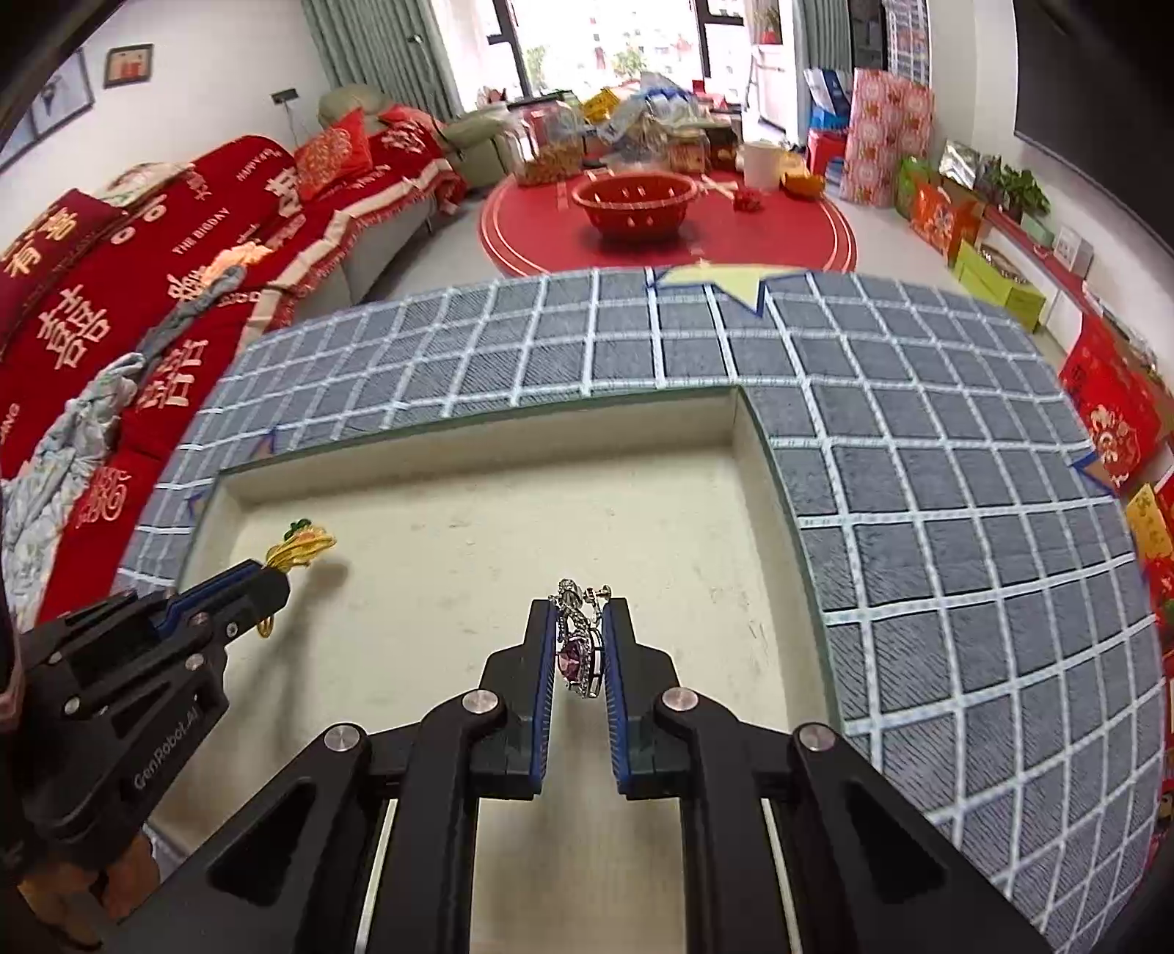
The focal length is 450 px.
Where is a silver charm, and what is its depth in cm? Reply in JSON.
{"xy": [580, 607], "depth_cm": 12.0}
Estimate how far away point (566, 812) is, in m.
0.124
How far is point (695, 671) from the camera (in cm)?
14.5
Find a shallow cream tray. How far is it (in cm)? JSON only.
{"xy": [658, 498], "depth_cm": 18.6}
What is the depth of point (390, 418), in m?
0.248
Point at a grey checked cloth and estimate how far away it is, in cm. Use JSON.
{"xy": [866, 405], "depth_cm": 19.7}
